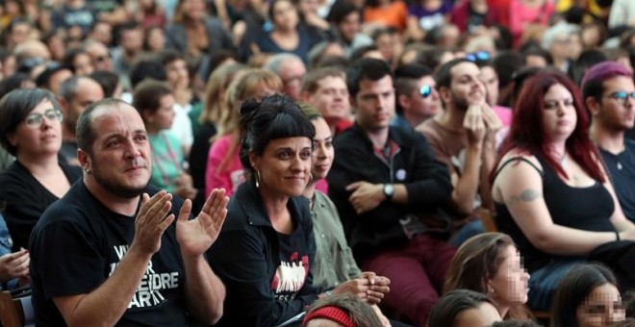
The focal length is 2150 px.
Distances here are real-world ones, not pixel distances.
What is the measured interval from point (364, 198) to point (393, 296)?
57 cm

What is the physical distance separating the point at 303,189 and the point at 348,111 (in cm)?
428

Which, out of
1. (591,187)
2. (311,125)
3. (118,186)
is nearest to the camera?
(118,186)

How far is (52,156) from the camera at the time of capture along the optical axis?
925 centimetres

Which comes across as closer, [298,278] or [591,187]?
[298,278]

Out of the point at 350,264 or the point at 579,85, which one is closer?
the point at 350,264

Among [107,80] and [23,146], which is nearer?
[23,146]

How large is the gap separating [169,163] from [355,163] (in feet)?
8.61

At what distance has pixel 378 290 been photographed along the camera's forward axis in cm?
779

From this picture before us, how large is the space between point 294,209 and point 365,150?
2458 millimetres

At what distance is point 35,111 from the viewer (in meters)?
9.27

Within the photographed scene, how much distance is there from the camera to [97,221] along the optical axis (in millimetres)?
7012

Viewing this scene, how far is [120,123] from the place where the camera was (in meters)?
7.14

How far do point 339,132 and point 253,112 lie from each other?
3642 millimetres

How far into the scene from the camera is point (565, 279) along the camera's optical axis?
788 centimetres

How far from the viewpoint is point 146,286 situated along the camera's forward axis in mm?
7160

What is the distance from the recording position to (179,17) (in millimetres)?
22517

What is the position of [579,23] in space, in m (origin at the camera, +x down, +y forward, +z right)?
(-1.41, 21.68, 2.64)

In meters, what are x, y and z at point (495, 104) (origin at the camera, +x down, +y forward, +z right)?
(-0.39, 14.18, 1.18)

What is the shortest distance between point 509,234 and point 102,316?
3.95m

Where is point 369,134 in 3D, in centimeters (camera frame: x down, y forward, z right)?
(-15, 1104, 27)

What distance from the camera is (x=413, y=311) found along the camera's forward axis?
392 inches

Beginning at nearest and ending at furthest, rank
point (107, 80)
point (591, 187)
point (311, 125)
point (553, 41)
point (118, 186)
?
point (118, 186) < point (311, 125) < point (591, 187) < point (107, 80) < point (553, 41)
